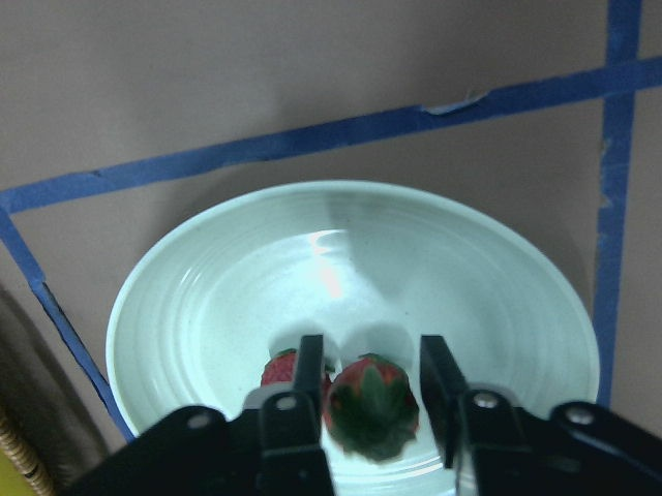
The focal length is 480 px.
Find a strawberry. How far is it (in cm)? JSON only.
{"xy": [370, 408], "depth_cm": 17.4}
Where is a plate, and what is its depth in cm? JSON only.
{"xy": [375, 266], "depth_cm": 18.4}
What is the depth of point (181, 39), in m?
0.16
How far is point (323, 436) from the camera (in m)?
0.23
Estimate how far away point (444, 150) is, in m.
0.17
